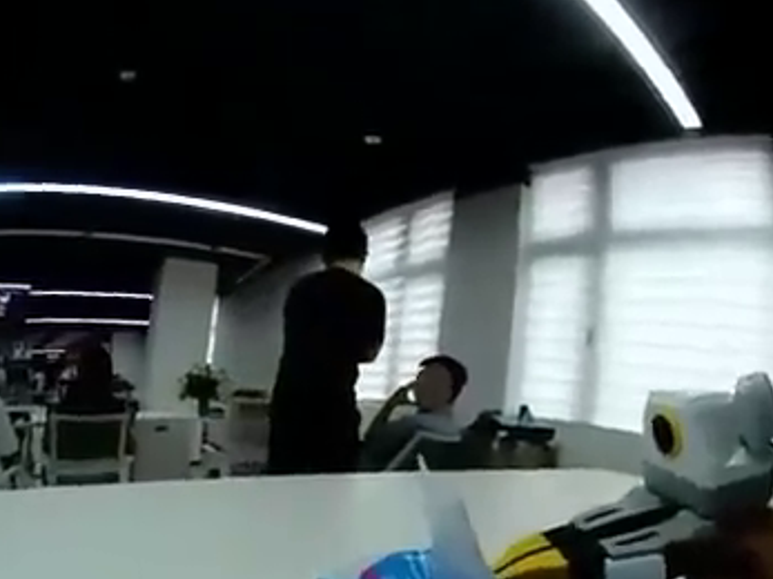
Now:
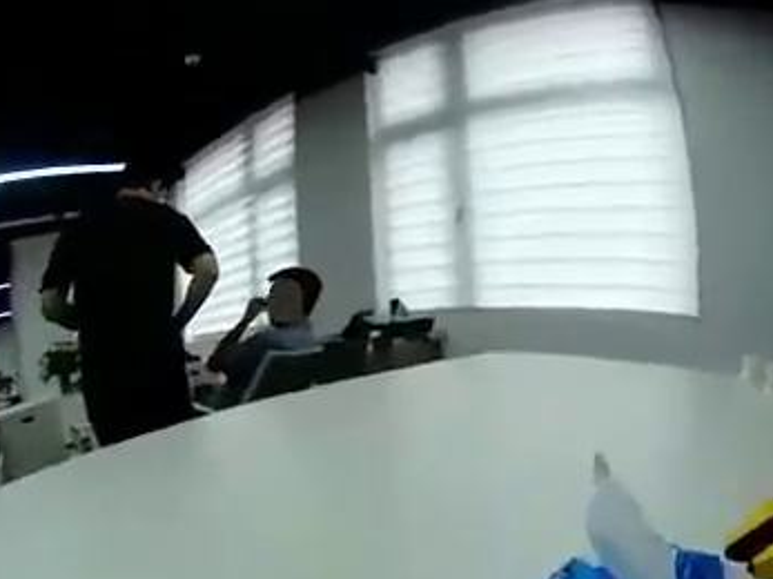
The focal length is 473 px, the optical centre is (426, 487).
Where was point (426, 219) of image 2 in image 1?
[560, 335]
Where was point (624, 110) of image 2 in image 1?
[742, 257]
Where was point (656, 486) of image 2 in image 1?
hidden
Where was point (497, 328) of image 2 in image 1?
[607, 446]
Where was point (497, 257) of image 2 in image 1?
[617, 381]
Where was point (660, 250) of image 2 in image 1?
hidden
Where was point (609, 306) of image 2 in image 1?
hidden
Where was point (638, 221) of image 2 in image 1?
[744, 366]
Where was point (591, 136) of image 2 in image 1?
[713, 280]
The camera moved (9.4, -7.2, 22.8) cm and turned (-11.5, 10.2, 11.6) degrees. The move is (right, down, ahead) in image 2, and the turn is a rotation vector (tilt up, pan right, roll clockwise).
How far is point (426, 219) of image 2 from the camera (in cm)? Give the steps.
In image 1: (560, 335)
Lens distortion: too large to triangulate
Depth by eye ~ 223.1 cm
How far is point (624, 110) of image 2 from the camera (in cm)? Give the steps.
In image 1: (742, 257)
Lens distortion: too large to triangulate
Depth by eye ~ 144.9 cm
